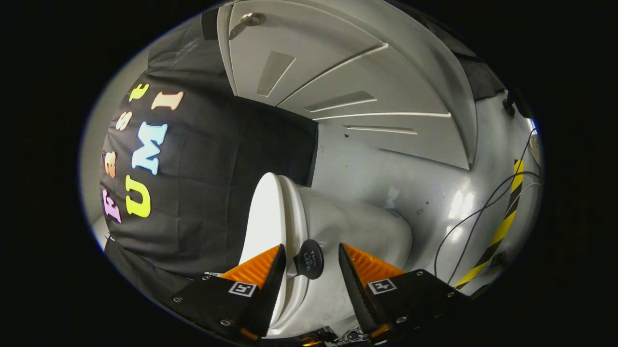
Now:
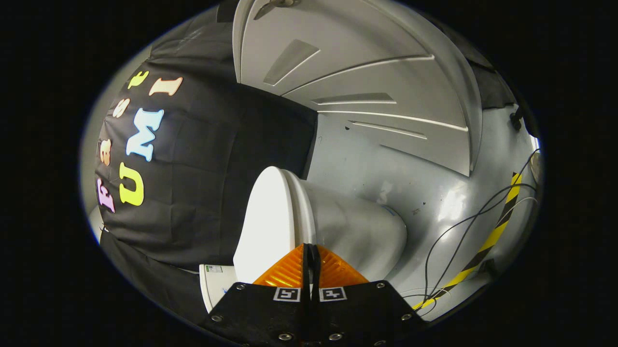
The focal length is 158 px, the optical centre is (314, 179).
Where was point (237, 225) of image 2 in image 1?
[244, 237]
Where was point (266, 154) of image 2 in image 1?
[269, 166]
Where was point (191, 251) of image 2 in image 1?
[199, 262]
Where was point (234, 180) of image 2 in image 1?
[239, 192]
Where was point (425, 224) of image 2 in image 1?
[430, 224]
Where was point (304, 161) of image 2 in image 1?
[307, 171]
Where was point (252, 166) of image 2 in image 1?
[255, 178]
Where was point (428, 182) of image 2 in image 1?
[429, 181]
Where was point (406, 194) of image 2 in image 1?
[408, 196]
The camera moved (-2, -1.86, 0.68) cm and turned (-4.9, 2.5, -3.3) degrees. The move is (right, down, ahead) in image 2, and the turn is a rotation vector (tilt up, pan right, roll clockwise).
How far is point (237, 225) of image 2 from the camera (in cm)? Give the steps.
Same point in image 1: (244, 237)
Lens distortion: too large to triangulate
Depth: about 88.6 cm
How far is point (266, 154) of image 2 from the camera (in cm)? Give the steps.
Same point in image 1: (269, 166)
Lens distortion: small
Corrected for the turn = (269, 166) rotated by (4.9, -2.5, 3.3) degrees = (262, 149)
Shift in y = 149 - 154 = -5 px, too small to triangulate
Depth: about 93.1 cm
